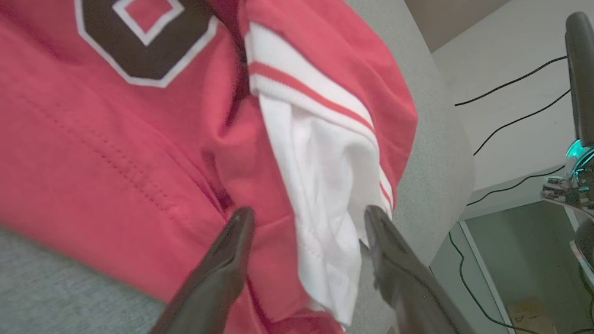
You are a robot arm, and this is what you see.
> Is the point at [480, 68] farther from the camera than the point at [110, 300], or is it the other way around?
The point at [480, 68] is deeper.
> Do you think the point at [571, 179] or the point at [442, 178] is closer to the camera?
the point at [571, 179]
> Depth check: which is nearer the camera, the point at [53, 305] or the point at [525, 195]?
The point at [53, 305] is in front.
